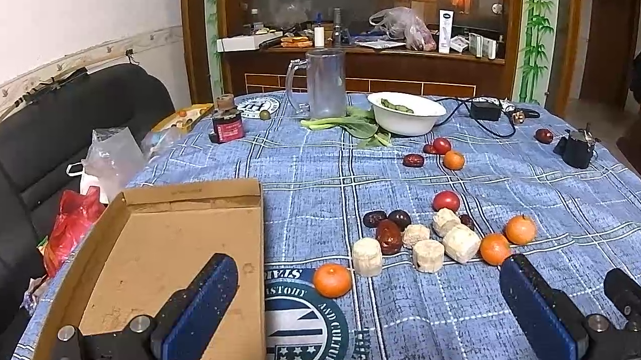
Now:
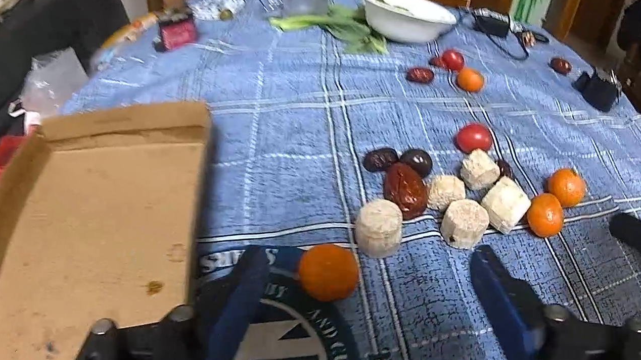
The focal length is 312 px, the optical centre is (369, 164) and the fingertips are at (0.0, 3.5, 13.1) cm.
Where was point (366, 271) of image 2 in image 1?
[358, 283]
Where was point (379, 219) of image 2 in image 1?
[364, 248]
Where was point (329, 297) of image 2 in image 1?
[332, 297]
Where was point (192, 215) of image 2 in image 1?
[251, 251]
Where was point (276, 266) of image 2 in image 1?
[300, 279]
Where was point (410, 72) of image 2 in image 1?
[405, 159]
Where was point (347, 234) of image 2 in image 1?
[348, 262]
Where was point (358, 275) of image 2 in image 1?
[353, 285]
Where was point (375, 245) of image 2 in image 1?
[363, 265]
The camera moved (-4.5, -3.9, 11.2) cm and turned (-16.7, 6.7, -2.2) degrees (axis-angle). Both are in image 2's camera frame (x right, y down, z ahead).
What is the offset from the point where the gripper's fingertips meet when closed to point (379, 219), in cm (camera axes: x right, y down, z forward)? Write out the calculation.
Match in image 1: (364, 248)
Lens distortion: small
With the camera's turn undone = (364, 248) rotated by (16.7, -6.7, 2.2) degrees = (326, 154)
Disparity in y = 154 − 219 = -65 px
Pixels from centre = 154 − 164 = -10 px
Depth = (focal length × move down − pixels from centre × move ahead) / disparity = (312 × (-3.9) − (-10) × 11.2) / (-65) = (-1216.8 − (-112)) / (-65) = -1104.8 / (-65) = 17.0 cm
Right of the camera = (x − centre x) × depth / focal length = (379 − 369) × 17.0 / 312 = 0.5 cm
Down from the camera = (y − centre y) × depth / focal length = (219 − 164) × 17.0 / 312 = 3.0 cm
From the fingertips = (right, down, depth) − fingertips = (0.5, 3.0, 17.0) − (0.0, 3.5, 13.1) = (0.5, -0.5, 3.9) cm
Would the fingertips close on that exact spot? no
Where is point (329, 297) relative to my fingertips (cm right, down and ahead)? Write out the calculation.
Match in image 1: (332, 297)
Lens distortion: small
With the camera's turn undone = (332, 297) rotated by (16.7, -6.7, 2.2) degrees = (295, 198)
Disparity in y = 198 − 297 = -99 px
Pixels from centre = 198 − 164 = 34 px
Depth = (focal length × move down − pixels from centre × move ahead) / disparity = (312 × (-3.9) − 34 × 11.2) / (-99) = (-1216.8 − 380.8) / (-99) = -1597.6 / (-99) = 16.1 cm
Right of the camera ≈ -2.2 cm
Down from the camera ≈ 7.4 cm
From the fingertips = (right, down, depth) − fingertips = (-2.2, 7.4, 16.1) − (0.0, 3.5, 13.1) = (-2.2, 3.9, 3.0) cm
Would the fingertips close on that exact spot? no
